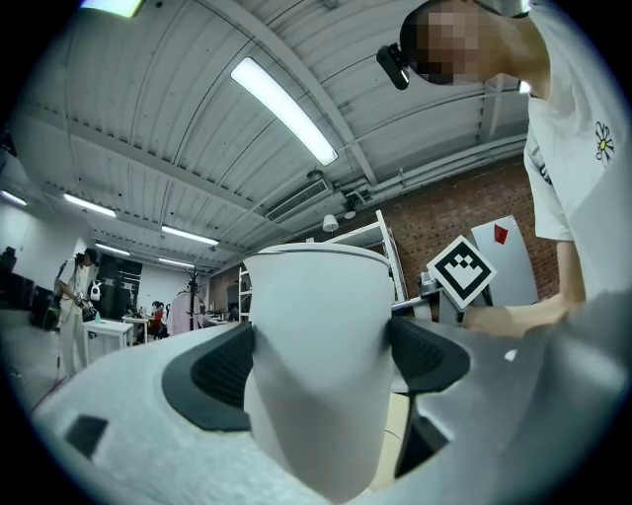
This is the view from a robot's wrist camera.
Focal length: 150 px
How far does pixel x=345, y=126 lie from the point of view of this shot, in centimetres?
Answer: Somewhere near 125.5 cm.
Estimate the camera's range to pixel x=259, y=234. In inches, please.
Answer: The camera is 143.9 in from pixel x=259, y=234.
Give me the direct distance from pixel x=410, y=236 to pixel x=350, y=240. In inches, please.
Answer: Close to 35.5 in.
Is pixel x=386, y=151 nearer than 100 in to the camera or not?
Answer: Yes.
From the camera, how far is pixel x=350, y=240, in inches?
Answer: It's roughly 74.9 in from the lens.
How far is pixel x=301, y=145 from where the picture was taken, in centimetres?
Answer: Depth: 164.1 cm.
